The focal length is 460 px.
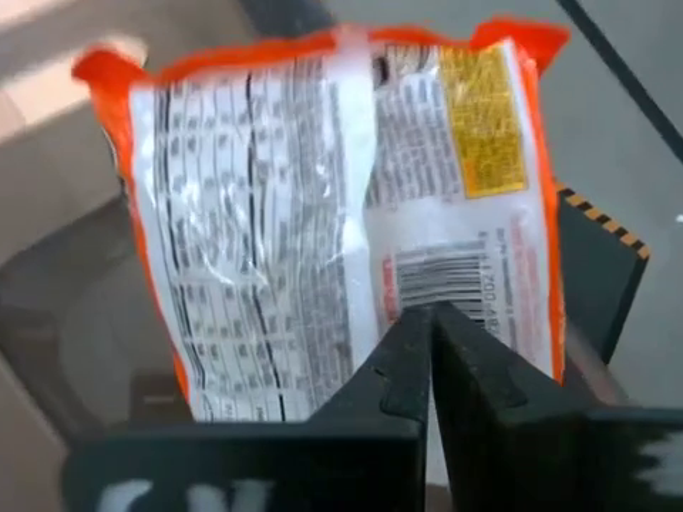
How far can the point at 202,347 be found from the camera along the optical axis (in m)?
0.119

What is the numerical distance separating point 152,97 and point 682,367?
1458 mm

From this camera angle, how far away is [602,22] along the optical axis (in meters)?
1.339

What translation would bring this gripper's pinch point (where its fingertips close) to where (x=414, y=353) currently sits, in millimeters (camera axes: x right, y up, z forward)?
(-6, 1, -28)

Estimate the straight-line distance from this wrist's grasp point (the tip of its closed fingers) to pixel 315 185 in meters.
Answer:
0.043

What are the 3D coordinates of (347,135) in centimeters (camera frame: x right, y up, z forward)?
(0.2, 2.8, 10.6)

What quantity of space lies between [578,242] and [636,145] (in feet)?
1.265

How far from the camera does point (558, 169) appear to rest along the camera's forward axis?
47.67 inches

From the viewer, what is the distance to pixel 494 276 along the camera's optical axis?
105 mm

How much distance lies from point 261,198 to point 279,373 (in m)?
0.043

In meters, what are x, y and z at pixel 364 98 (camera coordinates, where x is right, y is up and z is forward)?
(0.006, 0.036, 0.106)

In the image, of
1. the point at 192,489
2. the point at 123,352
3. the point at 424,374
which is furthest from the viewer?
the point at 123,352

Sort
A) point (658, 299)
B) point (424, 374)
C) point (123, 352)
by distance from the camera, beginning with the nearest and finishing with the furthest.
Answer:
point (424, 374)
point (123, 352)
point (658, 299)

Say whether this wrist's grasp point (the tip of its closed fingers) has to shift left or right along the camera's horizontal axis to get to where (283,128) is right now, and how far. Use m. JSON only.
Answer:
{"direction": "left", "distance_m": 0.032}

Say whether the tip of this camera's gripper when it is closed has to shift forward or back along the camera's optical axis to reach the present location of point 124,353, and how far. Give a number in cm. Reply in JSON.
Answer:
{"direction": "forward", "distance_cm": 5.6}

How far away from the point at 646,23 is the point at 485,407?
1779 millimetres

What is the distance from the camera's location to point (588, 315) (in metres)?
1.127

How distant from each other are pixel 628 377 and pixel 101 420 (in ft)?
4.249

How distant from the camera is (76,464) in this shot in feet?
0.125

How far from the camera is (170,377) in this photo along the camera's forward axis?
165 mm

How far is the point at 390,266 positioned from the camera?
0.107 metres

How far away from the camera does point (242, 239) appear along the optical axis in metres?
0.112

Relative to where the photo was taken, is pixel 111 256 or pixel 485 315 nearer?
pixel 485 315

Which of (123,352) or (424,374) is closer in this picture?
(424,374)

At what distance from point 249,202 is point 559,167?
128.4cm

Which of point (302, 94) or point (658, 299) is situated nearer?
point (302, 94)

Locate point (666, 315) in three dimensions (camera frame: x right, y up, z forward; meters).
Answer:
(0.882, -0.160, 1.184)
